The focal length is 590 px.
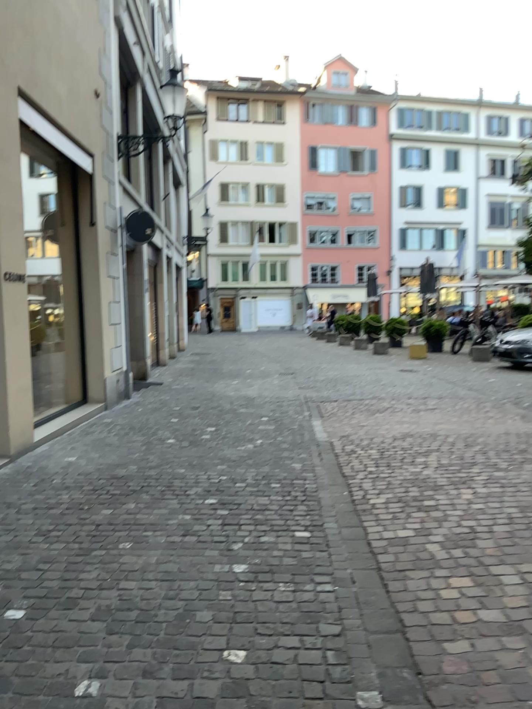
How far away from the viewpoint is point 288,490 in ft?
14.4

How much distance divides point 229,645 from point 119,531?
1.39 meters

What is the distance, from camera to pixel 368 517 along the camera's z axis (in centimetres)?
376

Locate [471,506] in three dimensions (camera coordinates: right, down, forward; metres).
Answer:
(1.33, 1.04, 3.82)

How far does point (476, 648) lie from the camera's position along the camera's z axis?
2279 mm

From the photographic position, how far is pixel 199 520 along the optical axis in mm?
3732

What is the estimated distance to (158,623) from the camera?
8.20 ft

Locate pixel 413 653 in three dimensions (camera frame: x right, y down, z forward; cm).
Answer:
(57, 118, 227)

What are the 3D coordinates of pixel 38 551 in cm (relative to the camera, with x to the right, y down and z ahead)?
(-125, 113, 325)

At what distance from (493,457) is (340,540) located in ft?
6.52

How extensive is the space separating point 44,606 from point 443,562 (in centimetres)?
195

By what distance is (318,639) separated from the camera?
2.38m

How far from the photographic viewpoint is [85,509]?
391cm

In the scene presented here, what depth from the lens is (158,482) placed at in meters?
4.51

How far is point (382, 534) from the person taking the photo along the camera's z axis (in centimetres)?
346
